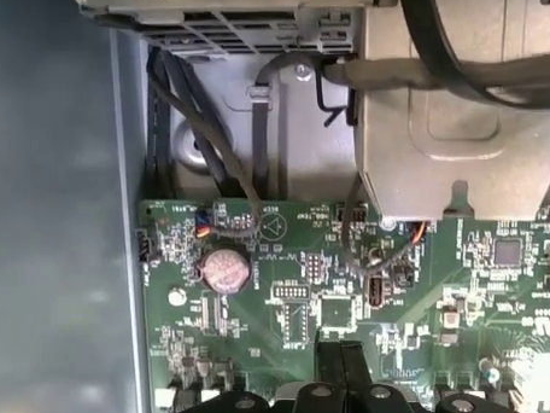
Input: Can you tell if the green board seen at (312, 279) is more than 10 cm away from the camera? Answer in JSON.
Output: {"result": true}
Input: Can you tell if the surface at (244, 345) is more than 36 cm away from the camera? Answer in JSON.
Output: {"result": false}
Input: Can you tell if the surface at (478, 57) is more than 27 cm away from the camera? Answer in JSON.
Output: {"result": false}
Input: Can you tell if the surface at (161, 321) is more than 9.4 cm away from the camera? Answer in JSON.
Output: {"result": true}
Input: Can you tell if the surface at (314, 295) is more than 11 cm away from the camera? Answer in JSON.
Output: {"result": true}
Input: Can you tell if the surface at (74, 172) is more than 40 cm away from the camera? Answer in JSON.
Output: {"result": false}
